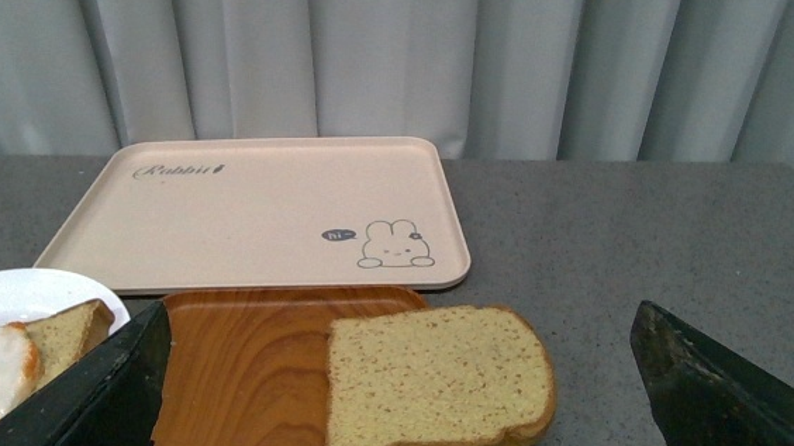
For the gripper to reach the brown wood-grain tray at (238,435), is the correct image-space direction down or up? down
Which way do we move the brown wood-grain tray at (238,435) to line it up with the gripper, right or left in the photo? right
